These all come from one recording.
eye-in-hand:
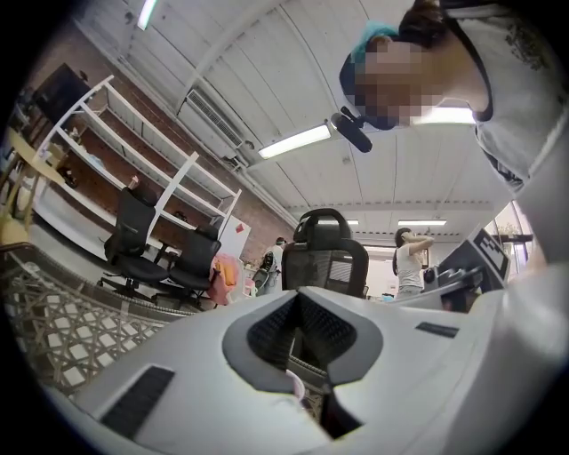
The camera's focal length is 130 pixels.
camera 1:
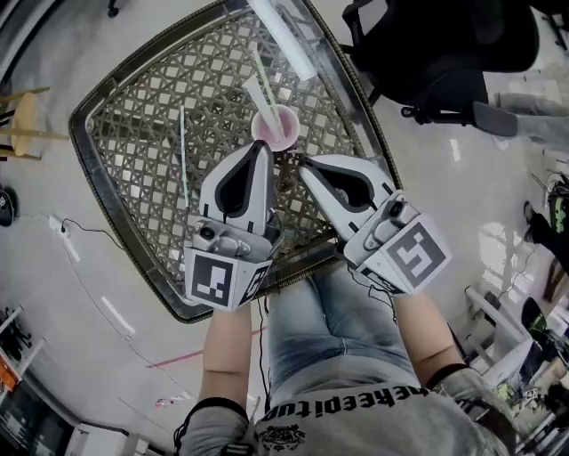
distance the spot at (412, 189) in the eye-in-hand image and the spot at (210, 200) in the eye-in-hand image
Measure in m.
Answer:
3.66
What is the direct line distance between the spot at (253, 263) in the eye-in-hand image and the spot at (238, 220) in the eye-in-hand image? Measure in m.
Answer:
1.22
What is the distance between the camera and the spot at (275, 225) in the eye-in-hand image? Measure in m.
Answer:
3.54
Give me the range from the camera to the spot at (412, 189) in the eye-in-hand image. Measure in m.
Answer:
1.89
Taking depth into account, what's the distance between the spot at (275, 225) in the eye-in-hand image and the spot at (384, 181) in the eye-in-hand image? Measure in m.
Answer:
2.66
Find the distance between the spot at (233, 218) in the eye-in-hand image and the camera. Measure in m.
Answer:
2.06
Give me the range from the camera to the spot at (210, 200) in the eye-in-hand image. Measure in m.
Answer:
2.19
